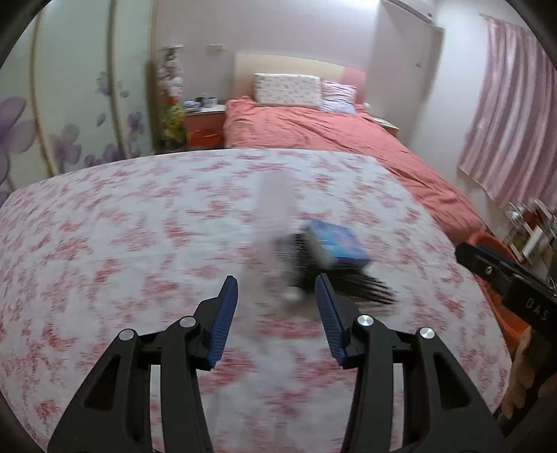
Q1. What's the depth to the surface at (316, 220)?
A1. Seen from the camera, the surface at (316, 220) lies at a depth of 21.2 centimetres.

Q2. Find the difference in distance from the camera, the surface at (424, 147) versus the surface at (228, 191).
A2. The range offset of the surface at (424, 147) beyond the surface at (228, 191) is 213.0 centimetres.

Q3. The surface at (309, 138) and the surface at (297, 285): which one is nearer to the camera?
A3. Depth-wise, of the surface at (309, 138) and the surface at (297, 285), the nearer is the surface at (297, 285).

